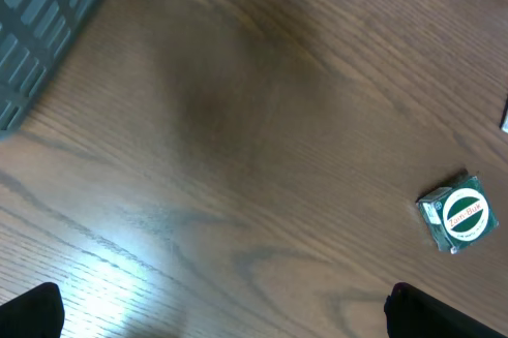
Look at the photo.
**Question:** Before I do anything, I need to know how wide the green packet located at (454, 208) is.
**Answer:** Maybe 6.8 centimetres.

